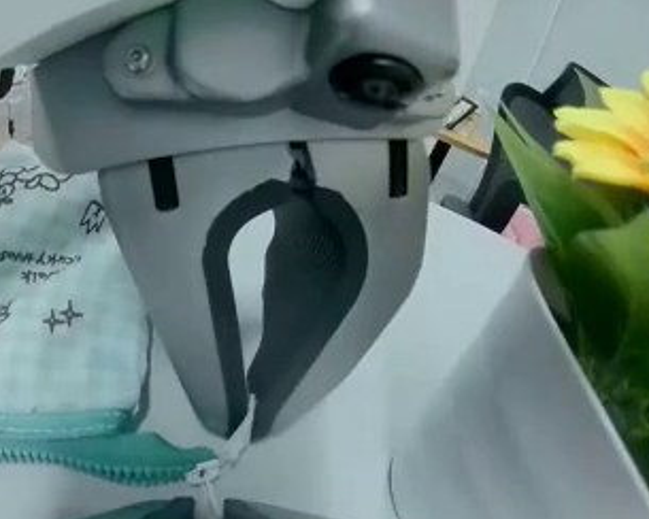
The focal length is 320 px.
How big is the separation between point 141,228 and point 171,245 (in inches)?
0.42

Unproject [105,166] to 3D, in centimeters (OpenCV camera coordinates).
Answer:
(-5.9, -3.0, 7.8)

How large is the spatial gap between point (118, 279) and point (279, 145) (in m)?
0.092

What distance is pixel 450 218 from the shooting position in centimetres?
40.9

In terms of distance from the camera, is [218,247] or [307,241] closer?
[218,247]

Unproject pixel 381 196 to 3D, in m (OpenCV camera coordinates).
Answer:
(0.020, -0.021, 0.116)

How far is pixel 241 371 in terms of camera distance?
10.8 cm

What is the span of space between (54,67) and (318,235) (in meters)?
0.101

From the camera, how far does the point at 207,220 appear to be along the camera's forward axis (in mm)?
95

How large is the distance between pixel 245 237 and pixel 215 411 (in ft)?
0.455

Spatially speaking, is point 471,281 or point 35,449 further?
point 471,281

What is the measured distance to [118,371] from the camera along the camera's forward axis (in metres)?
0.097

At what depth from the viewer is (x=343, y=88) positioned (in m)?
0.079

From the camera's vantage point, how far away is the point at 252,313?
168 millimetres

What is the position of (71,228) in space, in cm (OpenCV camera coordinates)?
(-11.3, -2.0, 12.0)

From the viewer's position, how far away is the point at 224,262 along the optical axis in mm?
102

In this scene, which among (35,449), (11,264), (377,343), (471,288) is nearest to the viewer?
(35,449)

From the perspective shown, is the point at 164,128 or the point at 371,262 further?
the point at 371,262

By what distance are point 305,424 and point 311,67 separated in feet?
0.417

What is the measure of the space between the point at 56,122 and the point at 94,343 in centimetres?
8.1

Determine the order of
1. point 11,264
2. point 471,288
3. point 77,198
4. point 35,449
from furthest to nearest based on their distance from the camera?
point 471,288, point 77,198, point 11,264, point 35,449

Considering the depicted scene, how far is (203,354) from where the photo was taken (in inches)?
3.97

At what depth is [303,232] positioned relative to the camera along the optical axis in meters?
0.132
